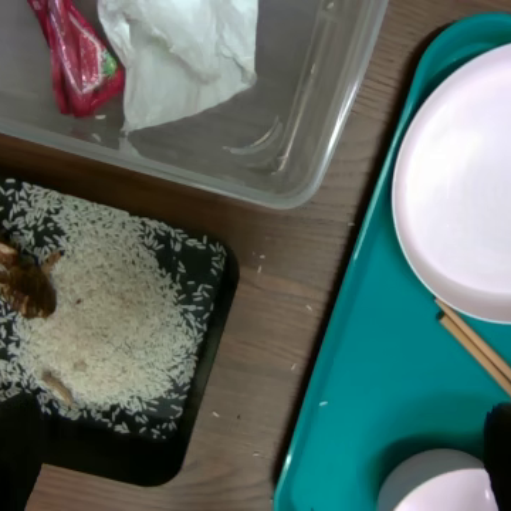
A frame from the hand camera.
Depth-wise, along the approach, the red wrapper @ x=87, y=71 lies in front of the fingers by 226 mm.
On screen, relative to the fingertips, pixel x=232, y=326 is higher.
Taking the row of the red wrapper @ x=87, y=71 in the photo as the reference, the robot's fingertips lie below it.
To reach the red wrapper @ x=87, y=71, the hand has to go left.
